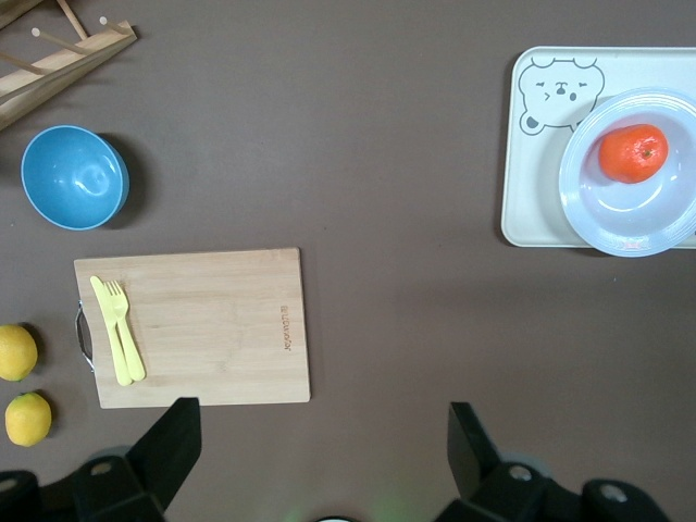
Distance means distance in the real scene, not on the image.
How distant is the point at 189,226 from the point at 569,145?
544 mm

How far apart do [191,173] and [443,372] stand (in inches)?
18.67

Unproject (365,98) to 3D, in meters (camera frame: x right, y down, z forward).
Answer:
(0.020, -0.228, 0.573)

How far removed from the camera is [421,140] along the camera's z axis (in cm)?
58.4

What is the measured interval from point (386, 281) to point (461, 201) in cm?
15.6

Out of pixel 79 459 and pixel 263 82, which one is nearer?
pixel 263 82

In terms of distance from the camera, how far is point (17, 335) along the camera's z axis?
24.27 inches

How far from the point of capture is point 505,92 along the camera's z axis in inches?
22.41

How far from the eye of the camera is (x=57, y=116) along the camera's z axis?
0.585 metres

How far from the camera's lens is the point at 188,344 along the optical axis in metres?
0.633

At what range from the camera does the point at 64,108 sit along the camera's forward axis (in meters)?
0.582

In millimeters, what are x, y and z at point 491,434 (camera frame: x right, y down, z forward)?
(222, 268, 667)

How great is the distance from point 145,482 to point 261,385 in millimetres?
554

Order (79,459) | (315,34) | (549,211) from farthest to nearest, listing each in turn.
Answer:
1. (79,459)
2. (549,211)
3. (315,34)

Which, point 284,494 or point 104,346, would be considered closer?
point 104,346

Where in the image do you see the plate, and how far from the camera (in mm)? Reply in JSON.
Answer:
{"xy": [610, 222], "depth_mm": 596}

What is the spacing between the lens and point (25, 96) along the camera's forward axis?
0.556 m

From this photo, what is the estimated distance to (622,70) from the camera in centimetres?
55.9
